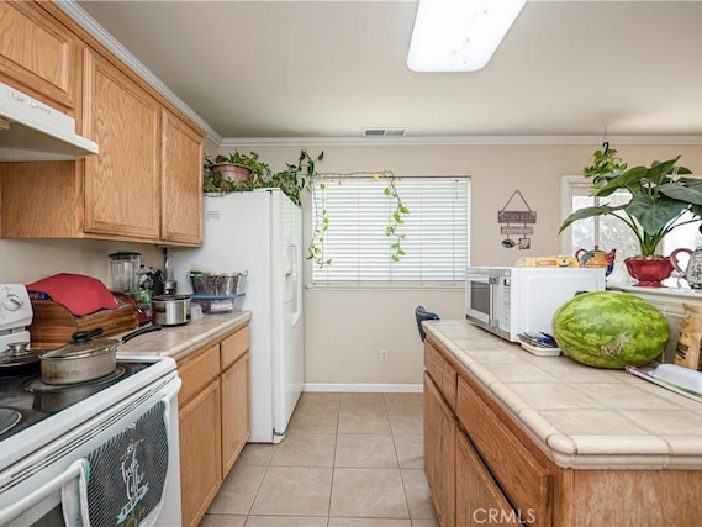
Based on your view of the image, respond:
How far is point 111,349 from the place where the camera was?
44.6 inches

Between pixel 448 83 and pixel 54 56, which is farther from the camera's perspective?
pixel 448 83

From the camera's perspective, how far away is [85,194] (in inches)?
54.4

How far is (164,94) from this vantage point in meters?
2.35

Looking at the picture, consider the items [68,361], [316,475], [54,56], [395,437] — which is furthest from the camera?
[395,437]

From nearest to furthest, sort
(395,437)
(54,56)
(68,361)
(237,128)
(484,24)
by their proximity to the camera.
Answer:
(68,361) → (54,56) → (484,24) → (395,437) → (237,128)

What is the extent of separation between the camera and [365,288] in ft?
11.4

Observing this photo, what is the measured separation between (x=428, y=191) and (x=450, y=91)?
1.11 metres

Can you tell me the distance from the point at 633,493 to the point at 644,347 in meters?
0.50

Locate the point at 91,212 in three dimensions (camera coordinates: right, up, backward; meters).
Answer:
(-1.07, 0.21, -1.41)

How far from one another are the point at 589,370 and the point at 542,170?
2846mm

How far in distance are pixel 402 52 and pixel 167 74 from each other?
1.46 meters

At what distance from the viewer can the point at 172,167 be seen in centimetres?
205

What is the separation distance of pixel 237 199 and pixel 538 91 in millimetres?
2235

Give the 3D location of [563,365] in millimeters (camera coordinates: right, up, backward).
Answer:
(679, -329, -1151)

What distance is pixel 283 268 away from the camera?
2.53 m

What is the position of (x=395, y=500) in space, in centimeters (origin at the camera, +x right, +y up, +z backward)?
(24, -130, -193)

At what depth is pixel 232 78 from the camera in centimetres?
224

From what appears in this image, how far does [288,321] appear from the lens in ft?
8.93

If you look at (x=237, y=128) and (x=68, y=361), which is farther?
(x=237, y=128)

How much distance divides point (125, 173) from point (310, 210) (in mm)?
1926

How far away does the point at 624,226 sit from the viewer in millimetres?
3463
